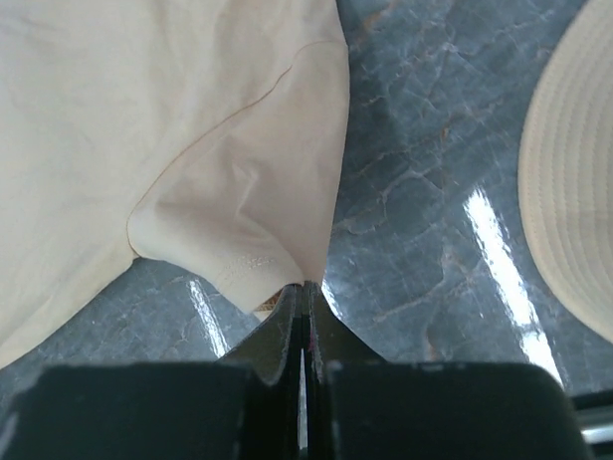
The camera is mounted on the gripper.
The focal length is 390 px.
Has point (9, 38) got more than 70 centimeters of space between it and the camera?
no
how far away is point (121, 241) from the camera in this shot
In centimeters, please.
That's 34.0 centimeters.
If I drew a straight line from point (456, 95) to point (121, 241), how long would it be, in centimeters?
Best guess: 29.0 centimeters.
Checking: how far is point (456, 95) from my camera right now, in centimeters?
24.5 centimeters, roughly.
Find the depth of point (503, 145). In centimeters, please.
24.0 centimeters.
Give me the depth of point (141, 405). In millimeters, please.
Approximately 32 millimeters.
